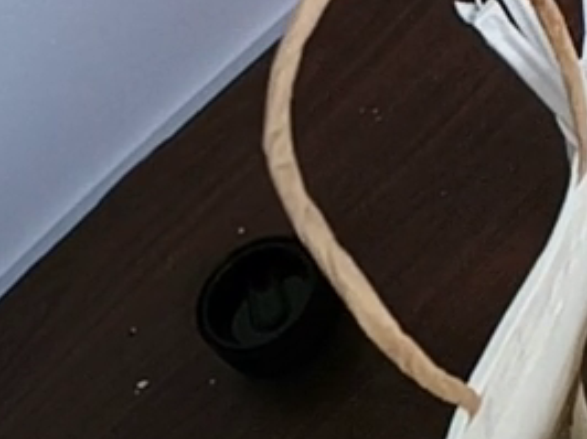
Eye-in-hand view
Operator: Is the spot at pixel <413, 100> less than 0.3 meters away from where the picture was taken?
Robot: no
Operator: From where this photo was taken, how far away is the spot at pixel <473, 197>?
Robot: 0.517 meters
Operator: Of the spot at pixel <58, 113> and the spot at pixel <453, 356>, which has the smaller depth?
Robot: the spot at pixel <453, 356>
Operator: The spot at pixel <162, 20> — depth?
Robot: 0.624 meters
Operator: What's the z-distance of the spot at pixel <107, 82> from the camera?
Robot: 0.617 meters
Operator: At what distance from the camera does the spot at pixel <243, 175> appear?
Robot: 0.597 meters
